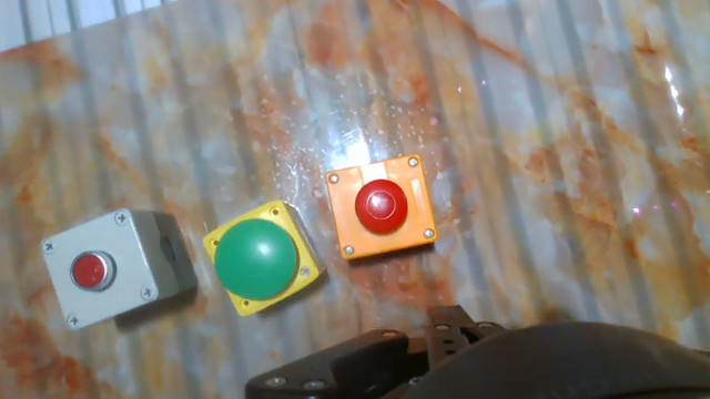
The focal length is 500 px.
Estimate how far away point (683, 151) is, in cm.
45.9
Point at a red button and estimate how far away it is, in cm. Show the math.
Pixel: (381, 201)
Opposite edges: (381, 180), (381, 233)
Apparent size = 233 - 180 = 53 px
True size: about 4.0 cm
Depth = focal length * true size / apparent size = 500 * 4.0 / 53 = 37.7 cm
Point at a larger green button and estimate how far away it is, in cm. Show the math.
Pixel: (255, 255)
Opposite edges: (215, 259), (296, 259)
Apparent size = 296 - 215 = 81 px
True size: about 5.9 cm
Depth = focal length * true size / apparent size = 500 * 5.9 / 81 = 36.4 cm
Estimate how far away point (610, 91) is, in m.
0.465
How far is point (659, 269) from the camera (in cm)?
45.2
